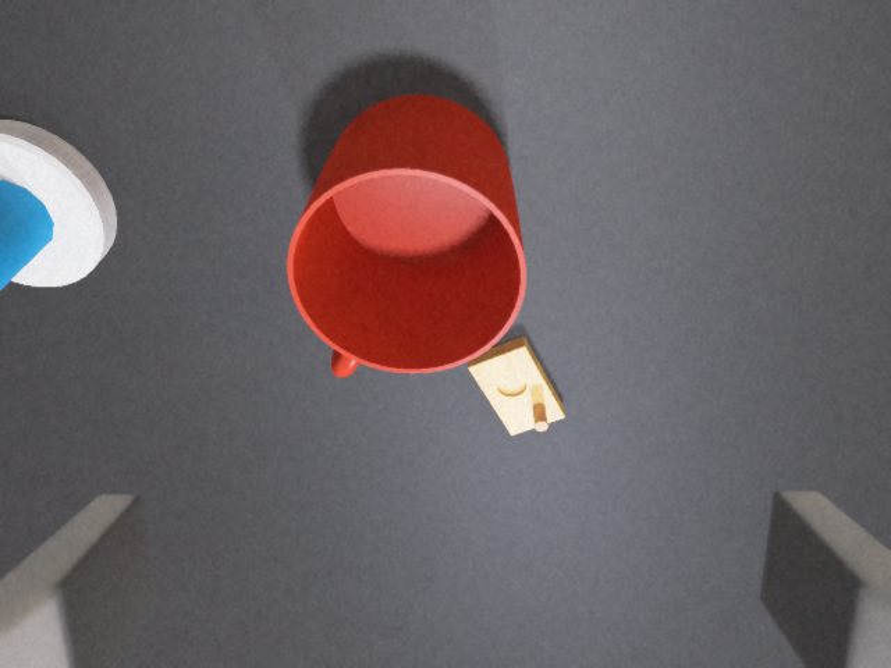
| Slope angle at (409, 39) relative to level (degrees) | 0 |
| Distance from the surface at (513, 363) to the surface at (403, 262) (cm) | 9 |
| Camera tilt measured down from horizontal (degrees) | 53 |
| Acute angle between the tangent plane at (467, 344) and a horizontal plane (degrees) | 90 |
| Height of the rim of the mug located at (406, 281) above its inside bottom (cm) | 9 |
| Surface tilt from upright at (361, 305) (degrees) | 1 |
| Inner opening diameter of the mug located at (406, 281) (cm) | 9 |
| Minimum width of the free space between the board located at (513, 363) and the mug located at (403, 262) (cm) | 7 |
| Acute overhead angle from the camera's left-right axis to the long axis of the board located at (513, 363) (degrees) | 62 |
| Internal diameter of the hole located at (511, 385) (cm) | 2 |
